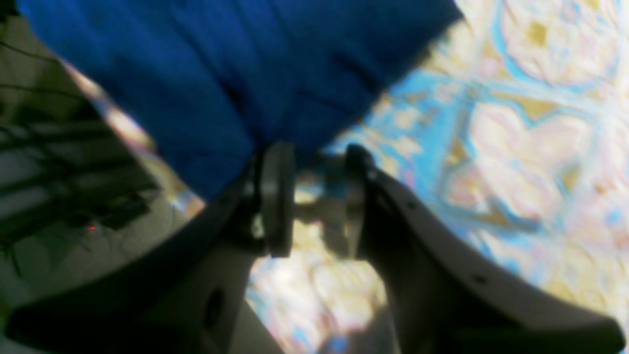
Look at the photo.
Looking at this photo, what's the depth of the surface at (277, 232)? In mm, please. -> 96 mm
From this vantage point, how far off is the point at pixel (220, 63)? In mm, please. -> 164 mm
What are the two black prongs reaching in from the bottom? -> The gripper's fingers
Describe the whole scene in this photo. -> A dark gripper reaches in from the bottom of the view, with its two fingers near a crumpled piece of dark blue fabric. The fabric lies over a pale surface with a blue, tan and white pattern. The area to the left is dark and blurry.
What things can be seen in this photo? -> A dark blue cloth, a pale patterned surface, a black two-fingered gripper and a dark, blurry background are in view.
